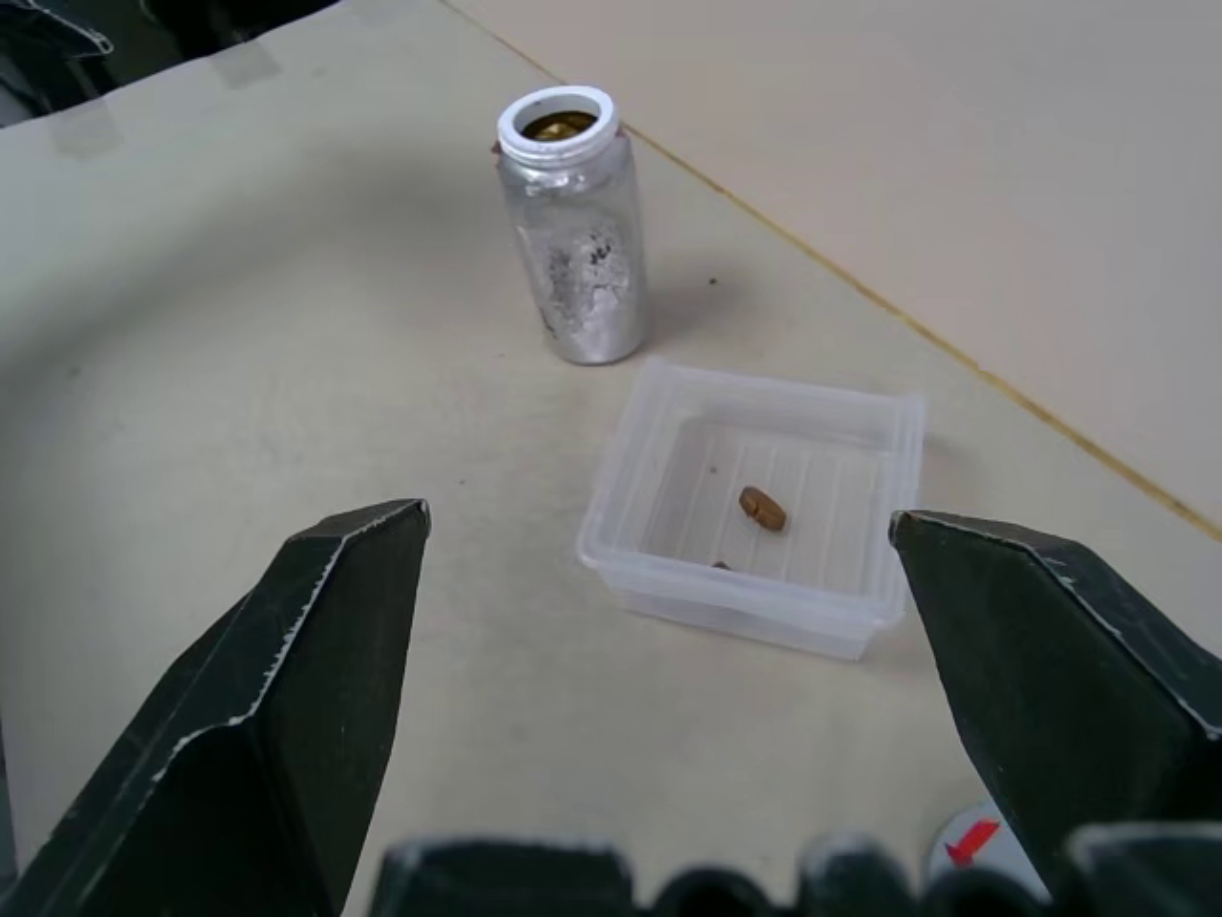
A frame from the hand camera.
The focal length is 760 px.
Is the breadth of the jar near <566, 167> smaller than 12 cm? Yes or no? yes
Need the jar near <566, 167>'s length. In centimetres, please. 11.5 cm
